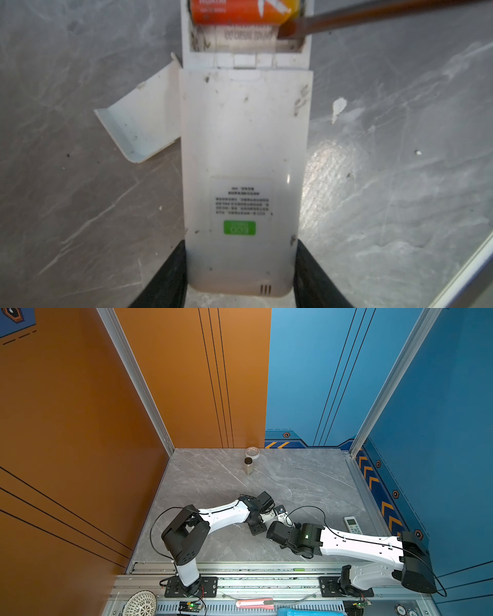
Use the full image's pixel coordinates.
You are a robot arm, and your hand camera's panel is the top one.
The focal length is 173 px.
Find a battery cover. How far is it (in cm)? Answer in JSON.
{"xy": [141, 122], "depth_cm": 10.7}
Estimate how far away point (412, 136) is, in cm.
9.9
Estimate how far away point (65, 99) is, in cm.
10.8
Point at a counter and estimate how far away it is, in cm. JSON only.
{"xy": [80, 213], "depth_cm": 12.6}
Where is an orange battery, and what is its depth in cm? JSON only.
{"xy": [240, 11], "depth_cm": 6.7}
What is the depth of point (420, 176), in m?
0.104
